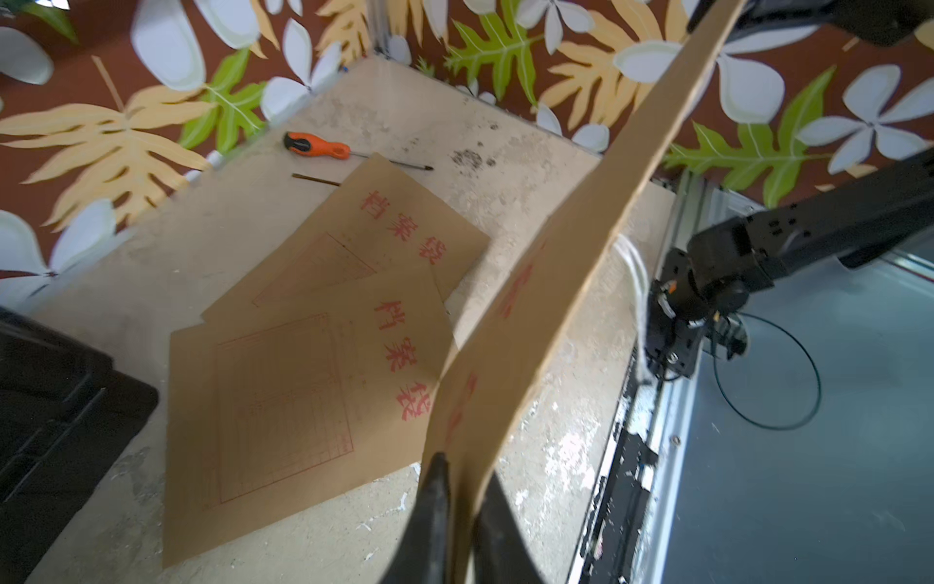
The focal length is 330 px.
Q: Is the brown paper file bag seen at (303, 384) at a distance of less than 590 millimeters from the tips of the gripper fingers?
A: Yep.
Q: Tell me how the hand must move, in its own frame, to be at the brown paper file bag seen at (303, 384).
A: 194 millimeters left, 188 millimeters down, 241 millimeters forward.
